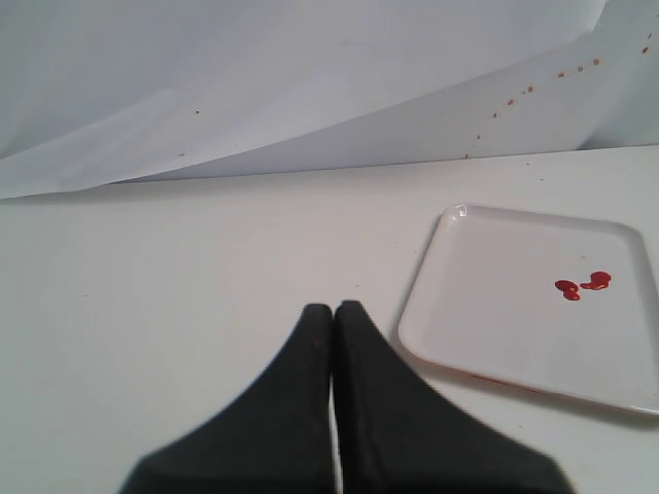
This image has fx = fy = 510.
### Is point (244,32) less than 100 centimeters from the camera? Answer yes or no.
Yes.

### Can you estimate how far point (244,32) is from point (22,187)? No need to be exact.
36 centimeters.

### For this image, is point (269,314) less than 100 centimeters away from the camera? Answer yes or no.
Yes.

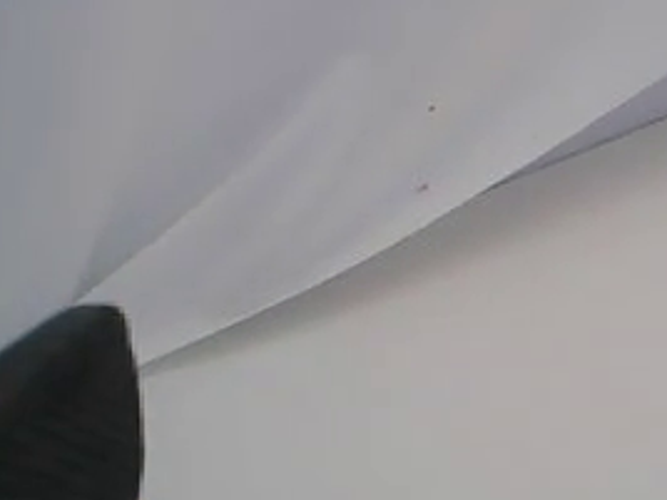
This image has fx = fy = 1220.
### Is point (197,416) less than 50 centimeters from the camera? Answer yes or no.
No.

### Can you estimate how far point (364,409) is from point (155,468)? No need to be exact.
14 centimeters.

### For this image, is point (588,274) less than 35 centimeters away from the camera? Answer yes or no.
No.

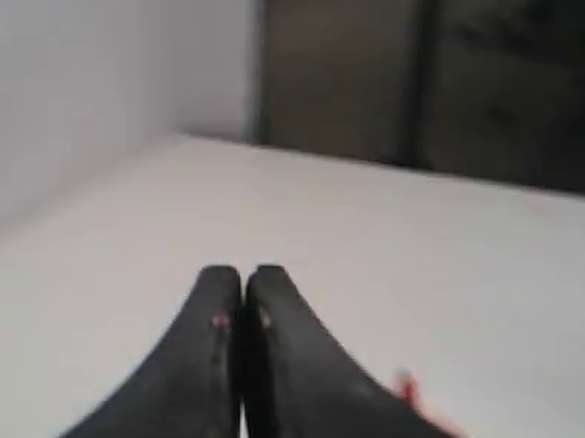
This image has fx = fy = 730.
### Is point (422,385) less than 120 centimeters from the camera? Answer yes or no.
Yes.

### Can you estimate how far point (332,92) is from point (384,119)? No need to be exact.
27 centimeters.

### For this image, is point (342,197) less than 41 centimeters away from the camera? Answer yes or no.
No.

